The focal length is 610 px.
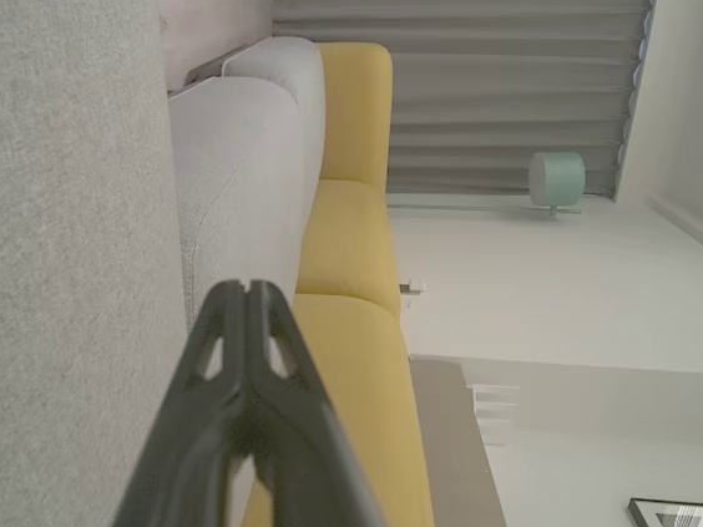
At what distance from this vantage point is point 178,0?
5.044 feet

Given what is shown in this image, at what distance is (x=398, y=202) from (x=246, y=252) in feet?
9.14

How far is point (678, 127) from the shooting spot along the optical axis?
345.5 cm

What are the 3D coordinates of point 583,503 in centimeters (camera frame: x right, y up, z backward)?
(64.9, -68.6, -187.5)

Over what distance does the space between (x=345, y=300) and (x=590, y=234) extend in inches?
74.46

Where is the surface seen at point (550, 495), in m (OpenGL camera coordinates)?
(0.561, -0.670, -1.887)

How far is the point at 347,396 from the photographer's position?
134.2 cm

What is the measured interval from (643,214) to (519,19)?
1.24 metres

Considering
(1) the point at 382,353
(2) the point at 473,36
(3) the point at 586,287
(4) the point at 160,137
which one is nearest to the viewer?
(4) the point at 160,137

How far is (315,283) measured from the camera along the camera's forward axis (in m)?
1.84

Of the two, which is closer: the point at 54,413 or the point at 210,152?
the point at 54,413

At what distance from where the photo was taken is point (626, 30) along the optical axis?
3.37m

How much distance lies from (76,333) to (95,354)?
20 mm

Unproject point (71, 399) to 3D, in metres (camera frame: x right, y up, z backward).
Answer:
(-0.106, -0.052, -0.219)

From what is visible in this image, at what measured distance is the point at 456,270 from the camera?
271.4cm

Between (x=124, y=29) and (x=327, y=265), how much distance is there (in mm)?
1650

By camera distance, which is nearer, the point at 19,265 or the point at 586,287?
the point at 19,265

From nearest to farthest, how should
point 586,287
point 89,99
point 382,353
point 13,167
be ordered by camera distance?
point 13,167 → point 89,99 → point 382,353 → point 586,287

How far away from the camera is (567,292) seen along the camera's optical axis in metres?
2.57

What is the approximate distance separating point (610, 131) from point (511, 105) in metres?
0.55

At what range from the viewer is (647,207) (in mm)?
3613

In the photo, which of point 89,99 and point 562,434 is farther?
point 562,434

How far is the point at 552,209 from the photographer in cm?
346.8
